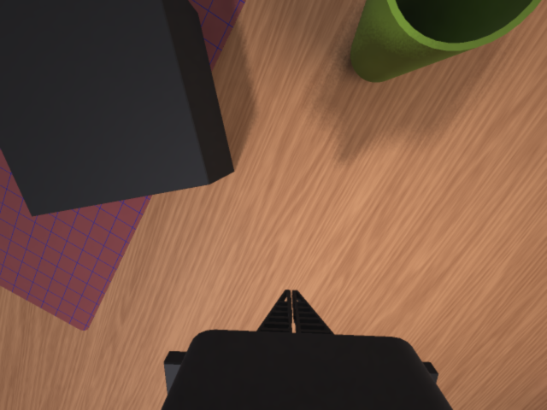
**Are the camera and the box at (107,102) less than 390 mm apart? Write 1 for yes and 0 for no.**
1

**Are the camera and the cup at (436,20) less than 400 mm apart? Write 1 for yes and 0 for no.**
1

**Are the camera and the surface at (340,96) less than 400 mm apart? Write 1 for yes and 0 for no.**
1

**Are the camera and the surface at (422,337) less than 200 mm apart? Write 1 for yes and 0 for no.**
0

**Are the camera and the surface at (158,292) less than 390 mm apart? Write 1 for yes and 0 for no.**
1

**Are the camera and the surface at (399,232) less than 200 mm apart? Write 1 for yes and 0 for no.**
0

